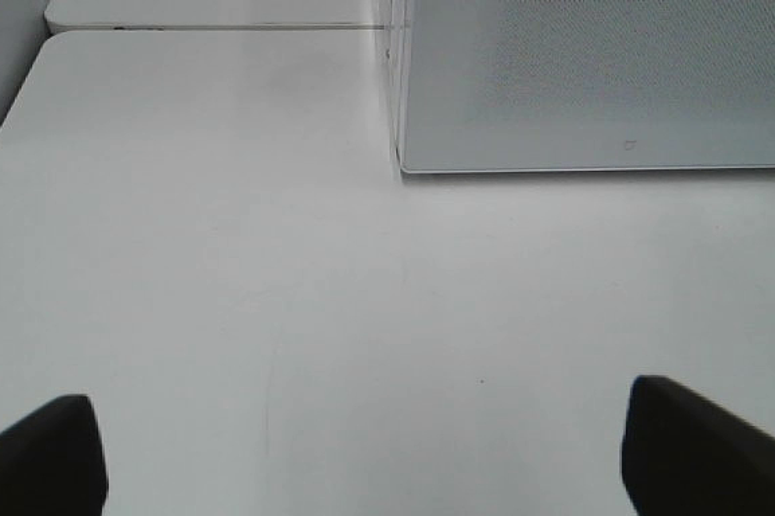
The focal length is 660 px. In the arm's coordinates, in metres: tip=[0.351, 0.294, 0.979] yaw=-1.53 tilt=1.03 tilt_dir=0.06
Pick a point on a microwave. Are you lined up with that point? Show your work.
Microwave: pixel (507, 86)
Where the gripper would land, going straight down: below the image
Gap right in the image: about 0.100 m
Gap up in the image: about 0.357 m
Image right, in the arm's axes = (cos(yaw), sin(yaw)) = (cos(-1.53), sin(-1.53)) = (0.041, -0.999)
Image up, in the arm's axes = (-sin(yaw), cos(yaw)) = (0.999, 0.041)
Move = gap right * image right + gap up * image up = 0.100 * (0.041, -0.999) + 0.357 * (0.999, 0.041) = (0.361, -0.085) m
Goal = tip + move = (0.351, 0.294) + (0.361, -0.085) = (0.712, 0.209) m
Length of the move = sqrt(0.361^2 + (-0.085)^2) = 0.371 m
Lined up (within 0.02 m)? 0.371 >= 0.02, so no
